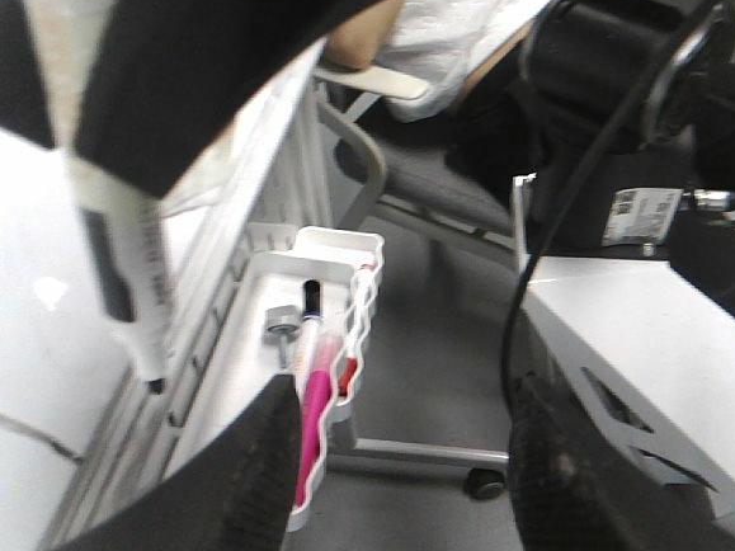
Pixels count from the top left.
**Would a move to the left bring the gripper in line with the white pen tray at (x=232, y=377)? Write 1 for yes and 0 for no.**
1

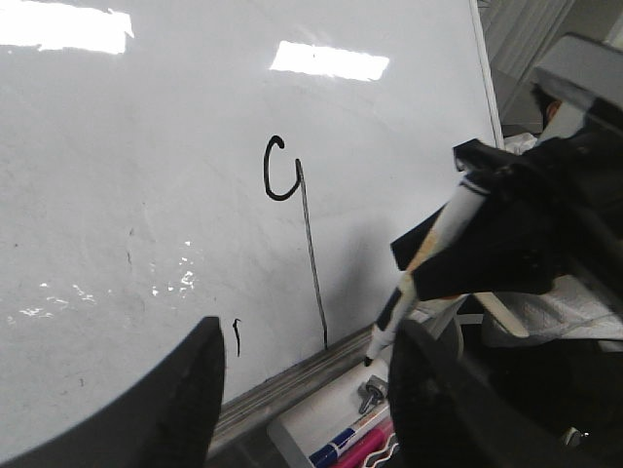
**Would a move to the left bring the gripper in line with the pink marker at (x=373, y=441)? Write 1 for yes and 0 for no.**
0

